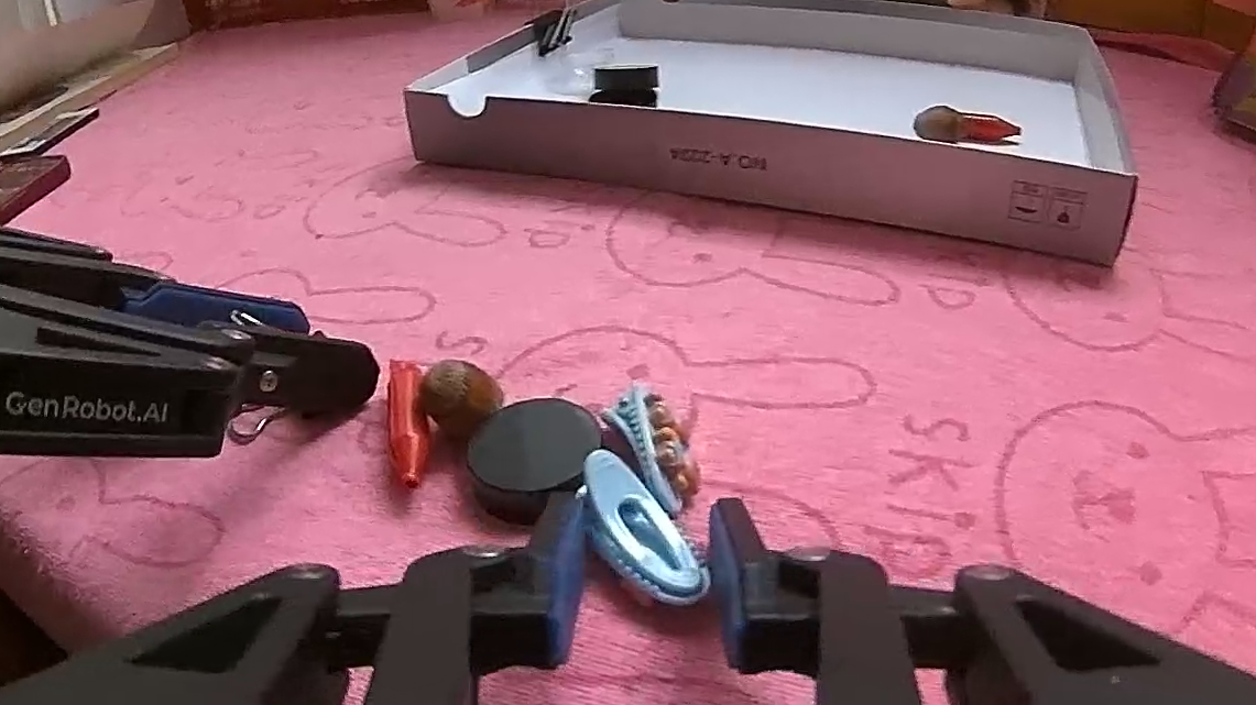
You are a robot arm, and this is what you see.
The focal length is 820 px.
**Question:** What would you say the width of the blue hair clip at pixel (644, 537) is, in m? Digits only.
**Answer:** 0.016

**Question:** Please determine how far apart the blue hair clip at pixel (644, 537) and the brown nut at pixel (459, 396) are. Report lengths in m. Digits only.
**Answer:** 0.065

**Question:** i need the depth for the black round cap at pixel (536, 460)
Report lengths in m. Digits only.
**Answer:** 0.189

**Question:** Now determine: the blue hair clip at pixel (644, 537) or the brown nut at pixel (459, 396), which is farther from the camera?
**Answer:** brown nut

